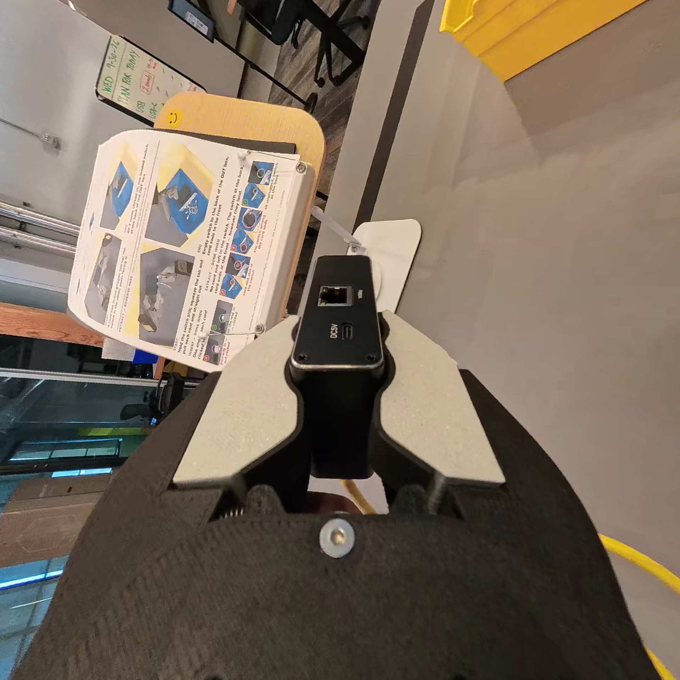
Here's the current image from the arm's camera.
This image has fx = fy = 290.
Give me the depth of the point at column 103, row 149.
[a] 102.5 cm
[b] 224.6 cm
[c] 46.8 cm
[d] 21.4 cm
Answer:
[c] 46.8 cm
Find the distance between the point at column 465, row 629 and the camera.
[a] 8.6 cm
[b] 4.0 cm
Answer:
[b] 4.0 cm
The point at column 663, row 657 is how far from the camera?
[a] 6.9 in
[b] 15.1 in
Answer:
[a] 6.9 in
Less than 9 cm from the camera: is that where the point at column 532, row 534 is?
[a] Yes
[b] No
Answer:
[a] Yes
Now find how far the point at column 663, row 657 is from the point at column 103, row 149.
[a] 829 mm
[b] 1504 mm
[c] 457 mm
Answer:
[a] 829 mm
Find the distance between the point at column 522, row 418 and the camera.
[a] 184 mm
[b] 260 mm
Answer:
[b] 260 mm
